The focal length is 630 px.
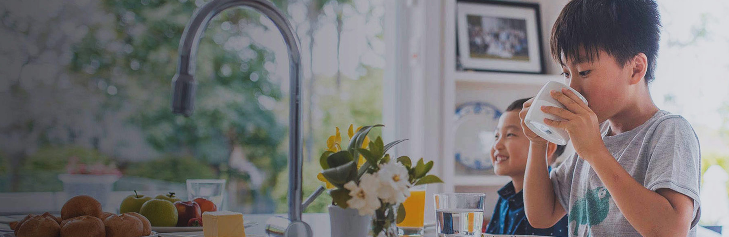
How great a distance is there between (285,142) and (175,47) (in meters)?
0.68

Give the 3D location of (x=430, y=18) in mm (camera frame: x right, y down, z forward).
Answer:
(249, -374, 2347)

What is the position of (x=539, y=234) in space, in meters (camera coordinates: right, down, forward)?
(0.45, 0.30, 1.62)

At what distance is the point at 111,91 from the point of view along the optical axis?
2.64 metres

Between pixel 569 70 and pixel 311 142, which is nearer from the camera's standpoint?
pixel 569 70

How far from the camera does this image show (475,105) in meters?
2.43

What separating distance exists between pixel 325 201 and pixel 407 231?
7.24 feet

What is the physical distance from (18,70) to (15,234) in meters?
1.80

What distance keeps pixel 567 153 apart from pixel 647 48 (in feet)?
3.97

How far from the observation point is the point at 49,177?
2538mm

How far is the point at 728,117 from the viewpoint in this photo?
8.90 feet

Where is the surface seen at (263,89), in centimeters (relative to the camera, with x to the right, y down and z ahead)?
(-47, -14, 294)

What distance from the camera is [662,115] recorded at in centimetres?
121

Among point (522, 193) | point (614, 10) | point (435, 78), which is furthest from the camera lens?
point (435, 78)

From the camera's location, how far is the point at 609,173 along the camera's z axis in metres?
1.10

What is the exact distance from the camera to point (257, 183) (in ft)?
9.65

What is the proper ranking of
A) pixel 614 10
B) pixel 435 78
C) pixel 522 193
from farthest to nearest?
pixel 435 78 > pixel 522 193 > pixel 614 10

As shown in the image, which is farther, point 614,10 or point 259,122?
point 259,122

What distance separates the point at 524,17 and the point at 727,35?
3.22 ft

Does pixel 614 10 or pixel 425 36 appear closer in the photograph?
pixel 614 10

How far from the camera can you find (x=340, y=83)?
9.71ft

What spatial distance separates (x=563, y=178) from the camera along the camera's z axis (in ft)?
4.76

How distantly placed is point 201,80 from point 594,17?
201 centimetres
